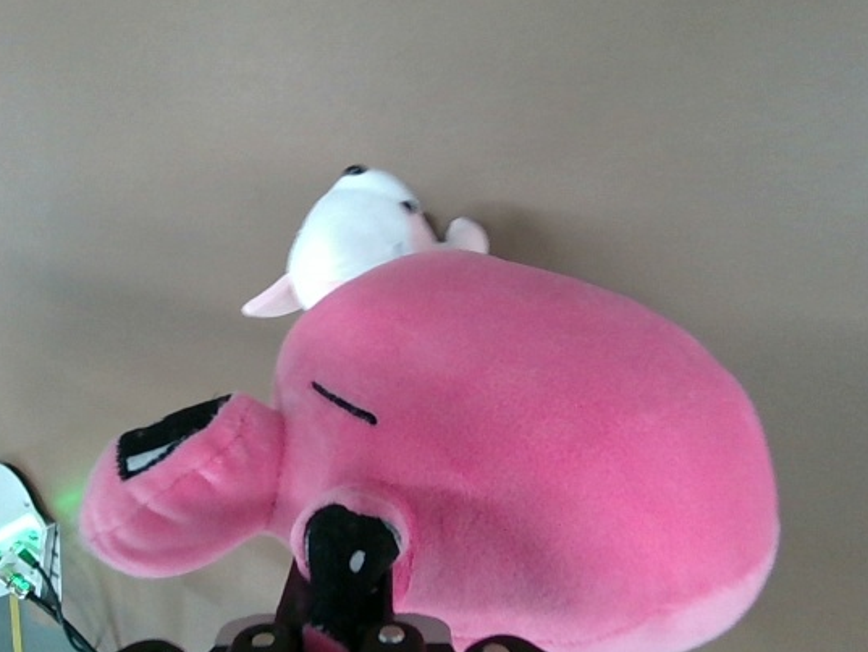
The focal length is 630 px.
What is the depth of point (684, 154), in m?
0.439
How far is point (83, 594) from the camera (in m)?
0.957
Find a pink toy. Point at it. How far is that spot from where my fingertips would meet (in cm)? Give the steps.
Where the fingertips would meet: at (342, 586), depth: about 16.4 cm
Pink toy: at (561, 460), depth: about 16.9 cm
Ahead = object depth - fingertip depth = 16.9 - 16.4 = 0.5 cm
Right of the fingertips: about 5.9 cm
Down from the fingertips: about -3.2 cm
Distance = sqrt(ahead^2 + right^2 + down^2) = sqrt(0.5^2 + 5.9^2 + (-3.2)^2) = 6.7 cm
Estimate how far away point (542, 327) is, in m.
0.193
